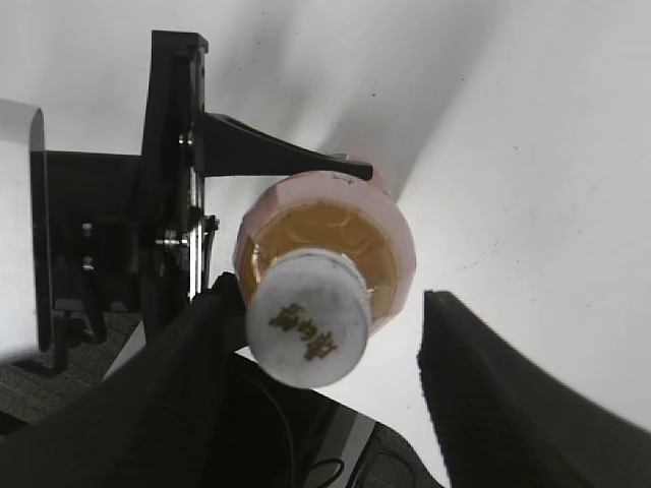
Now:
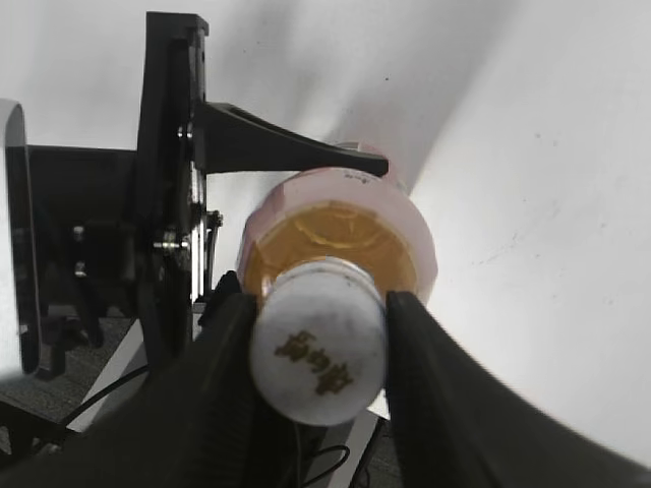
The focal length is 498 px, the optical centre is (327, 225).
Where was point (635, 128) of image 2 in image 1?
[605, 141]
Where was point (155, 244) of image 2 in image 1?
[157, 241]
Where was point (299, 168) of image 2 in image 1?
[291, 172]
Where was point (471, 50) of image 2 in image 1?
[452, 68]
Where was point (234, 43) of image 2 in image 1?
[230, 61]
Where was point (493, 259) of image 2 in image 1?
[476, 265]
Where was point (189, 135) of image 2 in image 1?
[190, 142]
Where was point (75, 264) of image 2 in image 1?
[83, 259]
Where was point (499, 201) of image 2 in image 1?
[481, 210]
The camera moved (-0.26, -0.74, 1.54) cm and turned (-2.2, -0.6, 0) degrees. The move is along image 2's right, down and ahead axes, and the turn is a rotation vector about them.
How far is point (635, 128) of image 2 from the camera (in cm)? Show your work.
Same point in image 1: (605, 141)
Lens distortion: small
Corrected for the turn = (605, 141) rotated by (2.2, 0.6, 0) degrees = (614, 121)
Disparity in x = 614 - 635 = -21 px
Pixels from centre = 614 - 327 = 287 px
Depth = (focal length * move right - pixels from centre * move ahead) / disparity = (498 * (-0.26) - 287 * 1.54) / (-21) = (-129.48 - 441.98) / (-21) = -571.46 / (-21) = 27.2 cm
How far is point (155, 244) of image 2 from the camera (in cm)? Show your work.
Same point in image 1: (157, 241)
Lens distortion: small
Corrected for the turn = (157, 241) rotated by (2.2, 0.6, 0) degrees = (163, 222)
Disparity in y = 222 - 244 = -22 px
Pixels from centre = 222 - 225 = -3 px
Depth = (focal length * move down - pixels from centre * move ahead) / disparity = (498 * (-0.74) - (-3) * 1.54) / (-22) = (-368.52 - (-4.62)) / (-22) = -363.9 / (-22) = 16.5 cm
